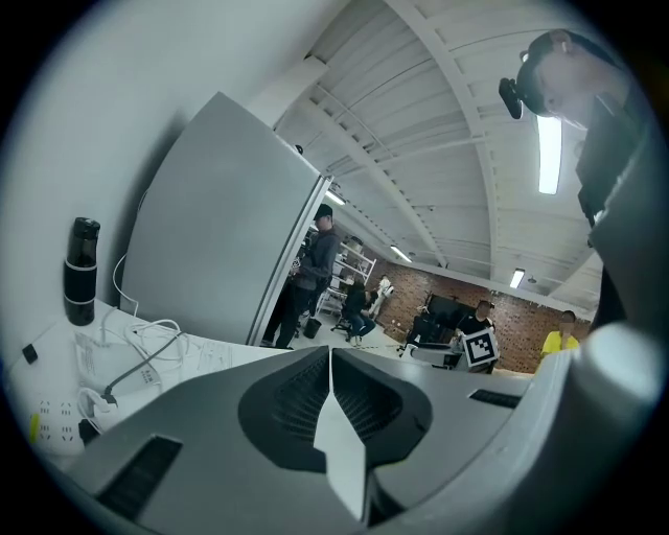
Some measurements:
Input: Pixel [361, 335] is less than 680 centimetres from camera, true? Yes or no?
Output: Yes
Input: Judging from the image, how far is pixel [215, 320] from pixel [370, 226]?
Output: Approximately 4349 millimetres
